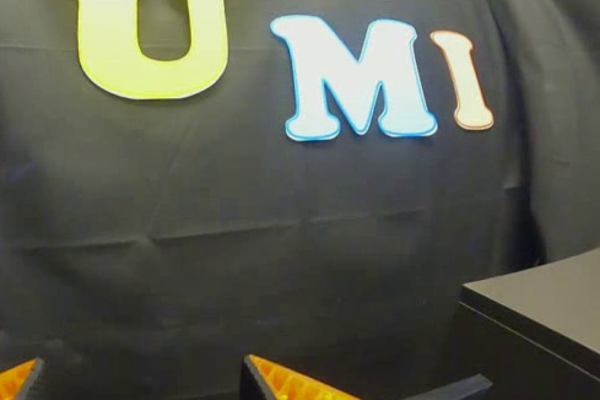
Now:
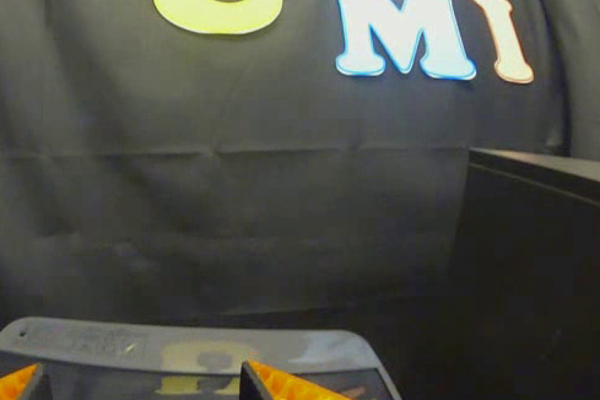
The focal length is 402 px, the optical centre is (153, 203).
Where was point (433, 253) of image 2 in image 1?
[392, 320]
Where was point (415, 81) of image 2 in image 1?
[372, 142]
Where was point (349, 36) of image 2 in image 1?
[300, 94]
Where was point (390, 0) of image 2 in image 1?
[347, 49]
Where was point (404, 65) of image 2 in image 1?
[360, 125]
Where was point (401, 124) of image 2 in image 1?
[357, 191]
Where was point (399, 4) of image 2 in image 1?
[356, 53]
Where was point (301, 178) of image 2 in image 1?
[248, 260]
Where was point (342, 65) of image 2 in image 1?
[293, 130]
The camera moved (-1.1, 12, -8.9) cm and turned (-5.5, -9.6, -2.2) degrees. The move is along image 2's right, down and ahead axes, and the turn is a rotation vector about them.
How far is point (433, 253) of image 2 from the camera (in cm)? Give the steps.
In image 1: (392, 320)
Lens distortion: too large to triangulate
Depth ≈ 76.9 cm
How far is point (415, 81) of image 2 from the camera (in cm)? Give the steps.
In image 1: (372, 142)
Lens distortion: too large to triangulate
Depth ≈ 71.3 cm
